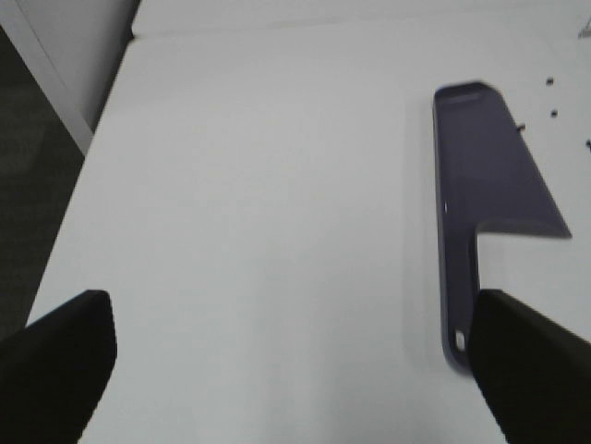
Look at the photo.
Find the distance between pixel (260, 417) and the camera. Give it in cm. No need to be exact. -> Depth: 35 cm.
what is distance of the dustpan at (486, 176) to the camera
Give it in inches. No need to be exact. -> The camera is 18 in from the dustpan at (486, 176).
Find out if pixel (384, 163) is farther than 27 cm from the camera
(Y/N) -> Y
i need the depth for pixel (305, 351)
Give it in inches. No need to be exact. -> The camera is 15 in from pixel (305, 351).
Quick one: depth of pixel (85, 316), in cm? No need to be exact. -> 10 cm or so.
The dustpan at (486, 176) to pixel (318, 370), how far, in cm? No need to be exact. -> I'd say 25 cm.
